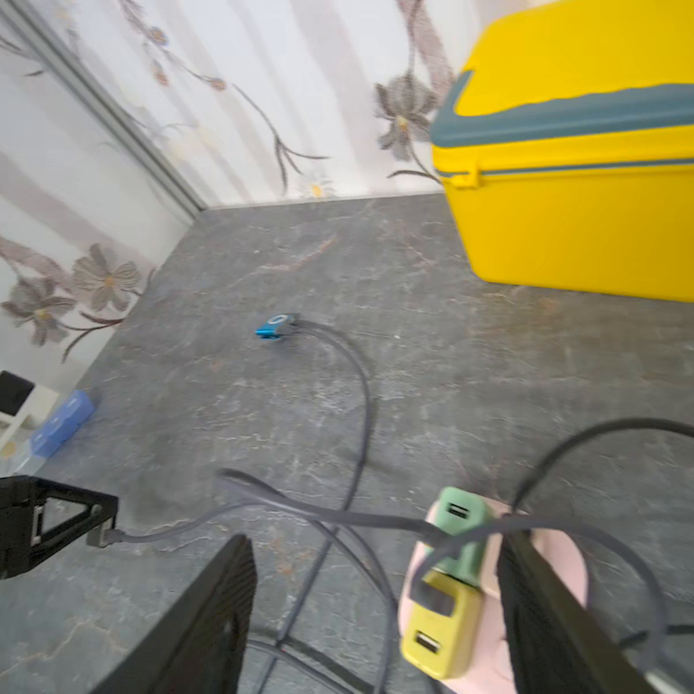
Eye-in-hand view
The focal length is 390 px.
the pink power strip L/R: Right.
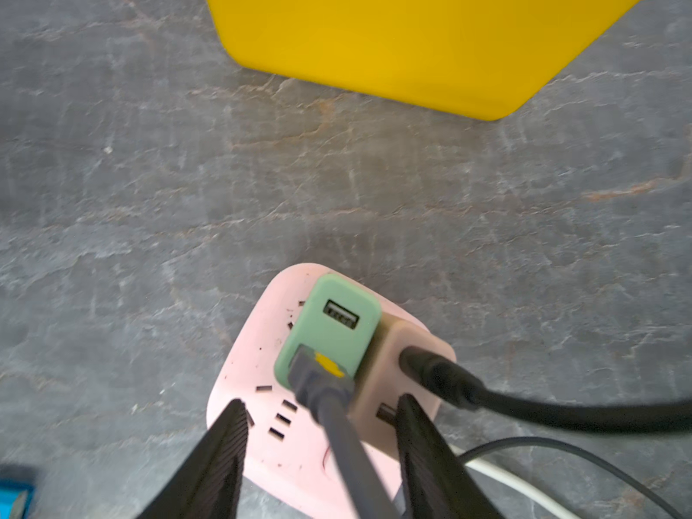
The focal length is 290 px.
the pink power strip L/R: Left.
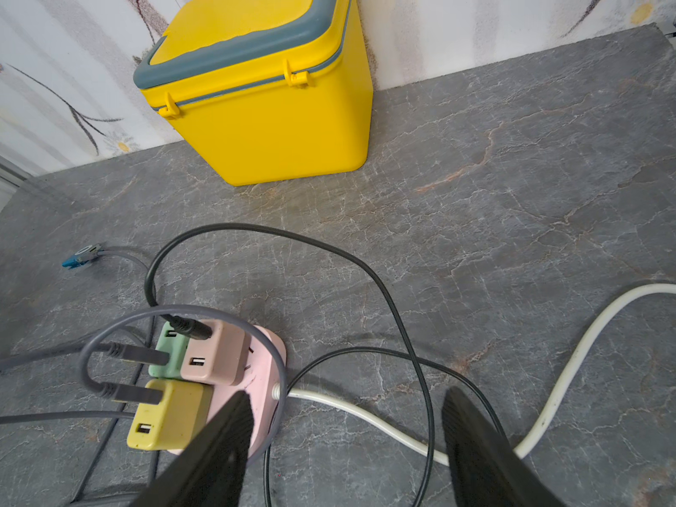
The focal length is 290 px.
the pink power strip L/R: Left.
